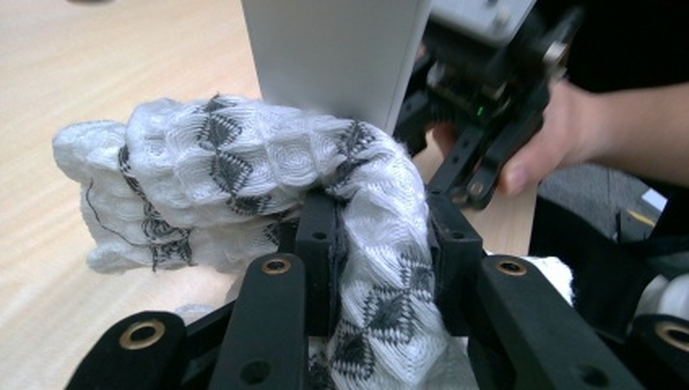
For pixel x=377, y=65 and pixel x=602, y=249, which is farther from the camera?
Pixel x=602, y=249.
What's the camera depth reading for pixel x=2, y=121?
24.8 cm.
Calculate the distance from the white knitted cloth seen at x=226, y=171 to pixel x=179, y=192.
1.8 cm.
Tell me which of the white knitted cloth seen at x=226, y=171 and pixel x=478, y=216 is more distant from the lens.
Pixel x=478, y=216.
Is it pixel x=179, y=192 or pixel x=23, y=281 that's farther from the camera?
Pixel x=23, y=281.
